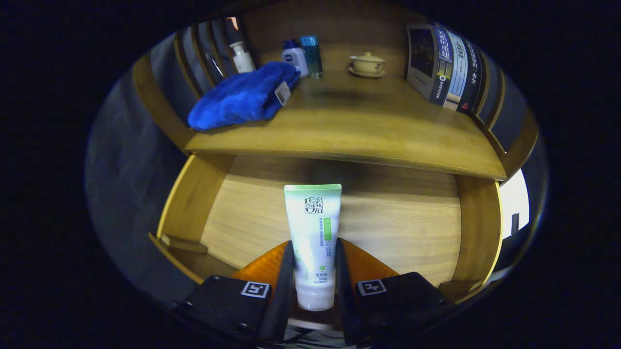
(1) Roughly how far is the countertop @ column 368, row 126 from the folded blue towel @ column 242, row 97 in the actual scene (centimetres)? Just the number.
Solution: 17.5
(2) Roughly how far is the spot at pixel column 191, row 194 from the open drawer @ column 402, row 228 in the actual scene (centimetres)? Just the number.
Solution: 41.0
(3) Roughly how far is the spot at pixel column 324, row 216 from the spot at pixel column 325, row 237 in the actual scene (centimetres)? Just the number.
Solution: 1.9
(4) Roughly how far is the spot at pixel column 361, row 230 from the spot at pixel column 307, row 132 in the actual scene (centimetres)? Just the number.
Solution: 20.4
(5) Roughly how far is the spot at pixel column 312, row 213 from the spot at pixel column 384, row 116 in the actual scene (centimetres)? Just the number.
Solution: 18.6
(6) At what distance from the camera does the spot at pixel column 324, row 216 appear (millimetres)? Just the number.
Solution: 117
